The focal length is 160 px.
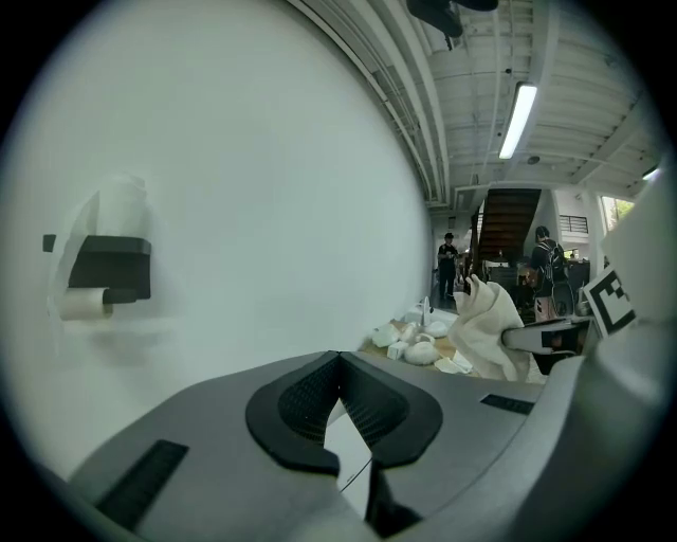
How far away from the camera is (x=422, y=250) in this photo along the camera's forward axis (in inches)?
98.51

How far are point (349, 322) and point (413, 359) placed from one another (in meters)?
0.349

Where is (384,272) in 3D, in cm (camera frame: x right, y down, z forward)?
(33.0, 2.4, 110.3)

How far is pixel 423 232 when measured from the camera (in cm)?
265.1

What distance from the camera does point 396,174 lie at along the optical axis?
1.398 metres

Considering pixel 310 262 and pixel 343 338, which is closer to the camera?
pixel 310 262

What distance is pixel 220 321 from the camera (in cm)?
31.6

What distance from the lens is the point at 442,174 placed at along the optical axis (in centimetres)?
216.6

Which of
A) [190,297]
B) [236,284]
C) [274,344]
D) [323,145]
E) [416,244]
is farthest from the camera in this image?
[416,244]

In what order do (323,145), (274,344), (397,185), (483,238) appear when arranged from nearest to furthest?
1. (274,344)
2. (323,145)
3. (397,185)
4. (483,238)

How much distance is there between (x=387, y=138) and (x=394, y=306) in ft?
5.305

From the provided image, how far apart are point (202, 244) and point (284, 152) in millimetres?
377

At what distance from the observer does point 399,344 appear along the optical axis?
0.744 m

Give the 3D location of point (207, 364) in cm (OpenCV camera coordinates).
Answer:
(-30.7, 22.6, 28.0)

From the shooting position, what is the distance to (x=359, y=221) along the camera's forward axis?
81.7 cm

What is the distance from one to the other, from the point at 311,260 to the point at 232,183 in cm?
33.7

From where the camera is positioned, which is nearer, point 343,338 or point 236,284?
point 236,284

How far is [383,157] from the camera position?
1.137 m

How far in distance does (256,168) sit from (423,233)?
291.6 cm

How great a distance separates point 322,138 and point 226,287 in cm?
68.3

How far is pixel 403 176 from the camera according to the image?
64.41 inches

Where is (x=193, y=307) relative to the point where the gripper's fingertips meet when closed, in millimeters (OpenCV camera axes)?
(-320, 29, 158)

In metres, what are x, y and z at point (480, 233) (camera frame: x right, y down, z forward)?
(3.803, -0.955, 3.357)

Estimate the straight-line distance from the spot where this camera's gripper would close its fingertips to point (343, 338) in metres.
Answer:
0.662

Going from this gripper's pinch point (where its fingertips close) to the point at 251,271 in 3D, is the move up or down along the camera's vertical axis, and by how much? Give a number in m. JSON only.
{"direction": "up", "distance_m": 0.047}

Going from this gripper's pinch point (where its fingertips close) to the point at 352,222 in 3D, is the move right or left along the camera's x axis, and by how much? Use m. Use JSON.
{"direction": "right", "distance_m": 0.065}

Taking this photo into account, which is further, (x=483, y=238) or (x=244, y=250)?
(x=483, y=238)
